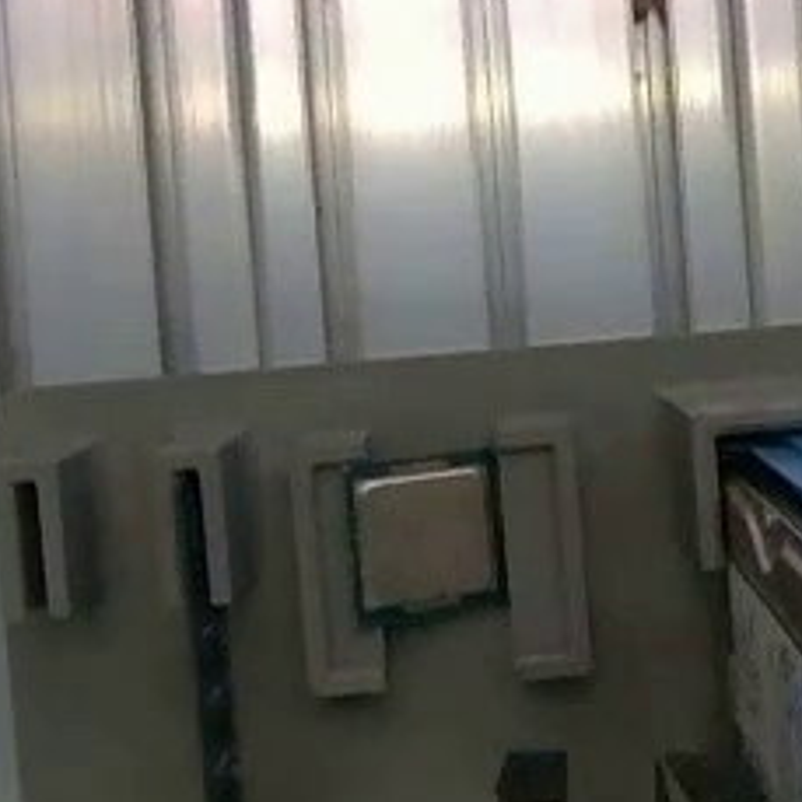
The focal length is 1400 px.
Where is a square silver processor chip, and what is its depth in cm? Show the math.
Location: (425, 544)
Edges: (416, 462), (433, 612)
Apparent size = √((433 - 416)² + (612 - 462)²) = 151 px
Actual size ≈ 3.5 cm
Depth = focal length × actual size / apparent size = 1400 × 3.5 / 151 = 32.5 cm
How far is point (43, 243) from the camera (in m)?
0.34
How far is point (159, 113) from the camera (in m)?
0.34
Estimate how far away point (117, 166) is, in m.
0.34
